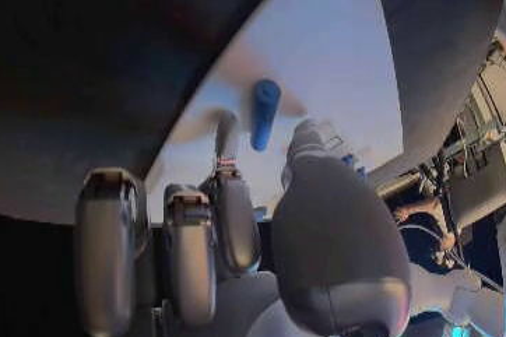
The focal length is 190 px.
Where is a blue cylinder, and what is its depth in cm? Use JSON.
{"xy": [266, 92], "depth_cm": 10.3}
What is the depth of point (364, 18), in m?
0.079
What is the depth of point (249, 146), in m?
0.164
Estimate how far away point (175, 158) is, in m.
0.150
